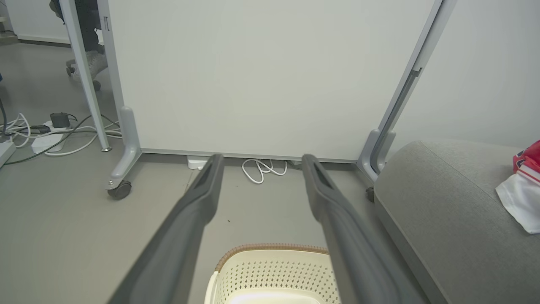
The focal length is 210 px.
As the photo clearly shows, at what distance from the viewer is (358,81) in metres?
0.741

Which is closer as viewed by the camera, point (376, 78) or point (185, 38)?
point (185, 38)

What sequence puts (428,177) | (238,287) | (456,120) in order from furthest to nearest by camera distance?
(456,120) > (428,177) > (238,287)

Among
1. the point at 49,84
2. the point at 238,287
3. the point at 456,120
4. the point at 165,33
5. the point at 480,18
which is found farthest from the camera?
the point at 49,84

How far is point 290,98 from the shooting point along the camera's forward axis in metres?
0.743

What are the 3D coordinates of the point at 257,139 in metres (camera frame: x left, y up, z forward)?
(0.047, 0.025, 0.819)

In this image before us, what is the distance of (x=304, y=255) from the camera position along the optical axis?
44.7 centimetres

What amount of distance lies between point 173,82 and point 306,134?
0.516 meters

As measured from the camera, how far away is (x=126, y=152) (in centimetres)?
73.5

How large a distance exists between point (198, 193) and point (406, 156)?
0.672m

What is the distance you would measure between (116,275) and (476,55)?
1.329 metres

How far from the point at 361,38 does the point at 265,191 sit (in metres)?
0.625

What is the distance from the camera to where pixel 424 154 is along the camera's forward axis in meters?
0.551

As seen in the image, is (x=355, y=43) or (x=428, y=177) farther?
(x=355, y=43)

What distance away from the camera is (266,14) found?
0.595m

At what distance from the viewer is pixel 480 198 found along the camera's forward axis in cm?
40.1

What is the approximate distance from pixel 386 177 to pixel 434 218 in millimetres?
197

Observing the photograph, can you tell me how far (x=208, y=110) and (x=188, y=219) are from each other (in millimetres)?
705

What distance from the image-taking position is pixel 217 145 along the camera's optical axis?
81.4 cm

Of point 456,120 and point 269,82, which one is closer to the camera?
point 269,82

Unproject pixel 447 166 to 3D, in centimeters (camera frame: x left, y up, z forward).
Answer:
(-43.2, -5.1, 48.7)

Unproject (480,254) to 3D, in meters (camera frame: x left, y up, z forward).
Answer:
(-0.399, -0.207, 0.366)

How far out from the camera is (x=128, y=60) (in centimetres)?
61.7
